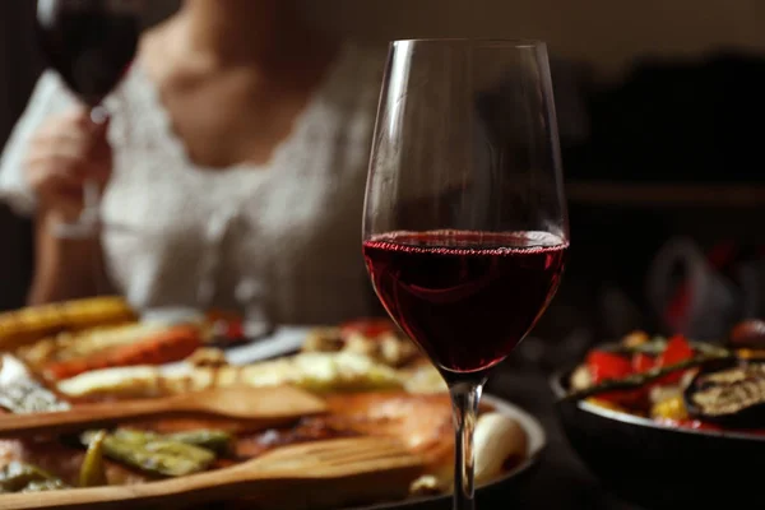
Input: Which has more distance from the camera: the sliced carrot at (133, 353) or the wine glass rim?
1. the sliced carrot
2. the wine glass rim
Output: 1
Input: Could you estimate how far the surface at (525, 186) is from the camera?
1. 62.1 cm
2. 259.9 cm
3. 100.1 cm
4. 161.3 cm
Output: 1
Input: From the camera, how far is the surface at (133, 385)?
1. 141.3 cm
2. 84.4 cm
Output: 2
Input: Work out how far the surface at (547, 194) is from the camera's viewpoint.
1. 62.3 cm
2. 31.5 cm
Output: 1
